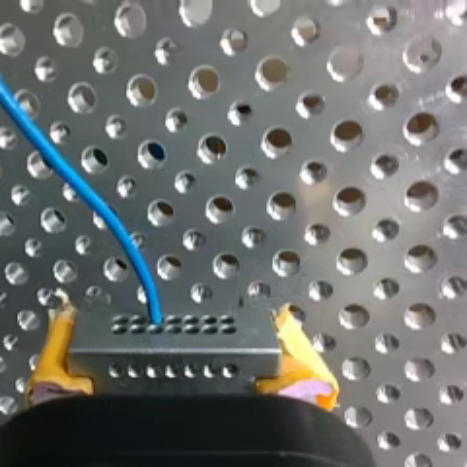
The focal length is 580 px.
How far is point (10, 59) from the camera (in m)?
0.188
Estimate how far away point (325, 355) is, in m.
0.204
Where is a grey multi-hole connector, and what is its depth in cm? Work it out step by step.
Location: (199, 355)
Opposite edges: (71, 350), (279, 353)
Span in pixels = sqrt((279 - 71)^2 + (353 - 350)^2) = 208 px
Real span: about 4.0 cm
Depth = focal length * real span / span in pixels = 580 * 4.0 / 208 = 11.2 cm
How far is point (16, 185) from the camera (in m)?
0.206
